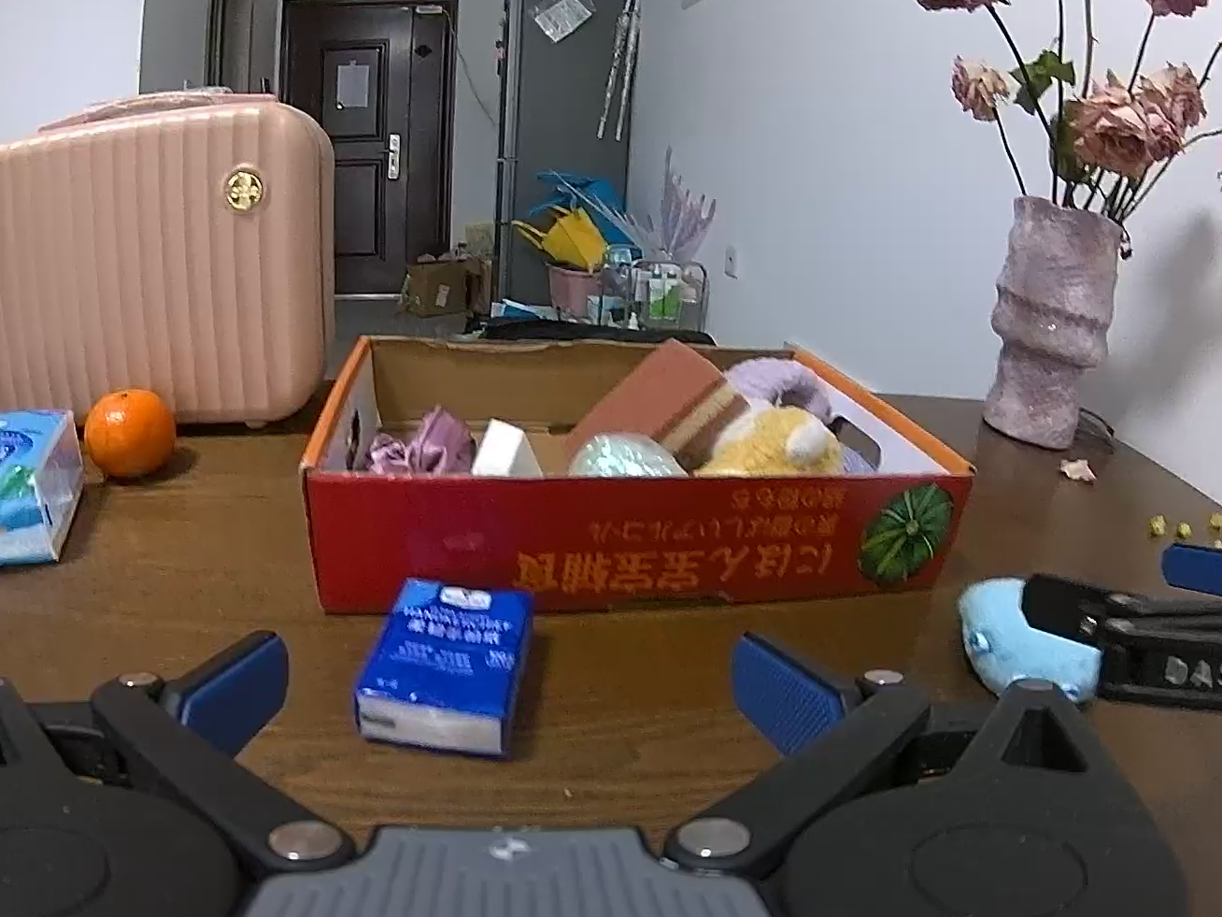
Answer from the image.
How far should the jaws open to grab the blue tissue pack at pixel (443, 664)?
around 56mm
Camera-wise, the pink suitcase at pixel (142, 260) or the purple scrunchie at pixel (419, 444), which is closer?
the purple scrunchie
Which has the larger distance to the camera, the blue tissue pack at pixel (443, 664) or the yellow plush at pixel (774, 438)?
the yellow plush
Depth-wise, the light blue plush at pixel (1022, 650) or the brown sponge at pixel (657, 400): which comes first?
the light blue plush
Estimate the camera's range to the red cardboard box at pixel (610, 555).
around 297mm
